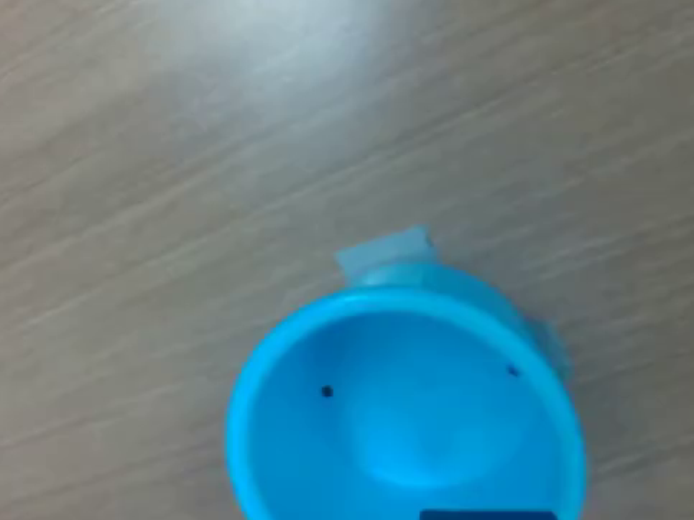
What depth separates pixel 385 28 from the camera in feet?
0.955

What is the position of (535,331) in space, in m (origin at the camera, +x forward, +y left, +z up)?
(0.303, -0.065, -0.025)

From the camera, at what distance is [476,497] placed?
0.979 ft

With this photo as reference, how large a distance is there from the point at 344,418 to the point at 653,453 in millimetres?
107

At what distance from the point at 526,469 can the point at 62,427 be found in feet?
0.599

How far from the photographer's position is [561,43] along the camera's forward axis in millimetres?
283

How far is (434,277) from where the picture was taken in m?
0.271

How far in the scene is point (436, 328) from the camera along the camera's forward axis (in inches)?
11.96

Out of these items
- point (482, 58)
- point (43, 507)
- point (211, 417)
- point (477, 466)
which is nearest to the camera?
point (482, 58)

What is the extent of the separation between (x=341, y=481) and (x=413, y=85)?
137mm

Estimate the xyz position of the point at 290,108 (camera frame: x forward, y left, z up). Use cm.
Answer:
(30.2, 1.9, 5.2)

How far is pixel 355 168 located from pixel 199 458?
129 millimetres

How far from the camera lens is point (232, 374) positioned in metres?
0.327

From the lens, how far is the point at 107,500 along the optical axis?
1.146 feet

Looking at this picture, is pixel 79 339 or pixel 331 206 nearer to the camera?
pixel 331 206

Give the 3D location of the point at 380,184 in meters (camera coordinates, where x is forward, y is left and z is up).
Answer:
(0.302, -0.011, 0.026)

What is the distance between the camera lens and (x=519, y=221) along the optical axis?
11.68 inches

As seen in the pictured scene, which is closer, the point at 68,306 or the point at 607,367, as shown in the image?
the point at 607,367

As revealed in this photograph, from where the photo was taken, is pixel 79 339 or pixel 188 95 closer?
pixel 188 95

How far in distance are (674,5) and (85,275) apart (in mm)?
221

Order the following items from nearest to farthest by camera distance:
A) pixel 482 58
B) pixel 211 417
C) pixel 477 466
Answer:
pixel 482 58 → pixel 477 466 → pixel 211 417

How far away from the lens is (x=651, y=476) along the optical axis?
1.007 ft
